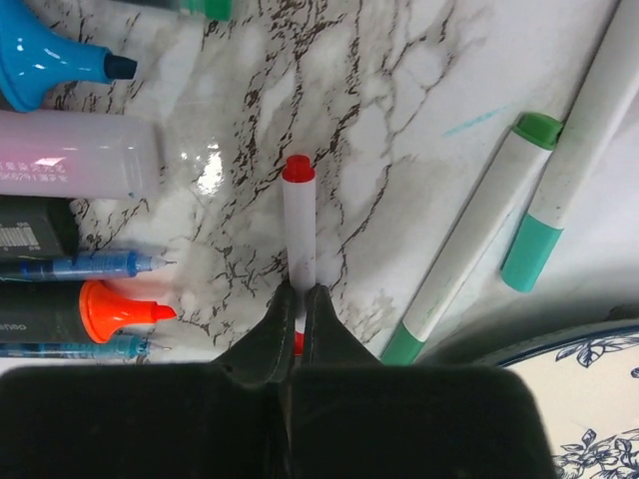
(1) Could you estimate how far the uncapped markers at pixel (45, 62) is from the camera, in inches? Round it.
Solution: 3 inches.
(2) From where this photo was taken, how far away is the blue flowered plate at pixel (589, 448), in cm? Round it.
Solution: 24 centimeters.
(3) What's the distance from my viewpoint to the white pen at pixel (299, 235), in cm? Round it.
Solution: 12 centimeters.
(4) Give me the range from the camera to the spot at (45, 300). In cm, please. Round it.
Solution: 13 centimeters.
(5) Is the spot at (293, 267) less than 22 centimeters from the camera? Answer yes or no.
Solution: Yes.
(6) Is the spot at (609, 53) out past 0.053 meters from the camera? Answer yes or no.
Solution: Yes.
